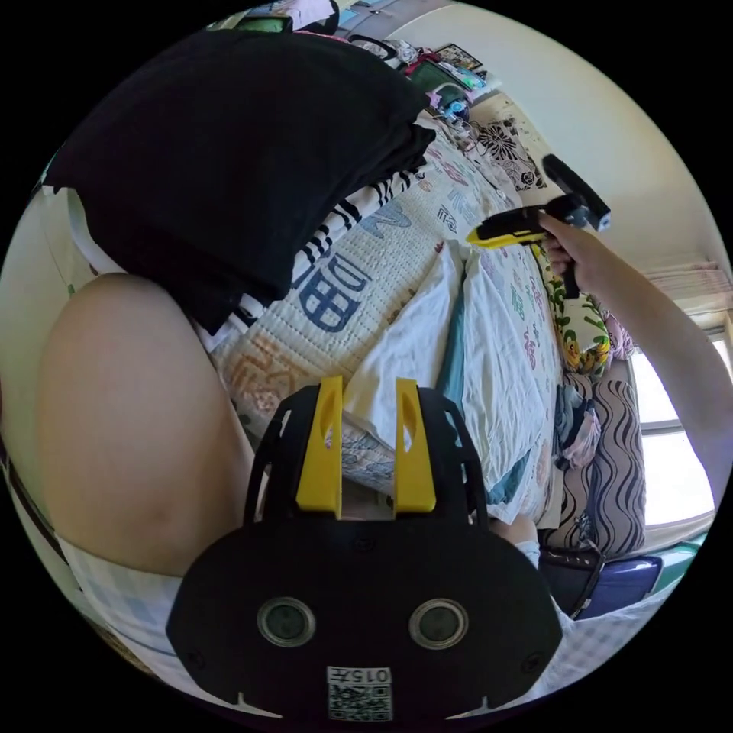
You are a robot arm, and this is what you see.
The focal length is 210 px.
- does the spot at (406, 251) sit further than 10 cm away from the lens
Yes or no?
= Yes.
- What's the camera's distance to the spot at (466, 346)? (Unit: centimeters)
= 29.6
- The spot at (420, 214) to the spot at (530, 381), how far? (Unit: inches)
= 18.5
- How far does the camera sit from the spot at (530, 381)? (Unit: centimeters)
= 46.7
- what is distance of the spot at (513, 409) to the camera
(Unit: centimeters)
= 38.1
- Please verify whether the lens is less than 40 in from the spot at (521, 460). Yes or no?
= Yes.
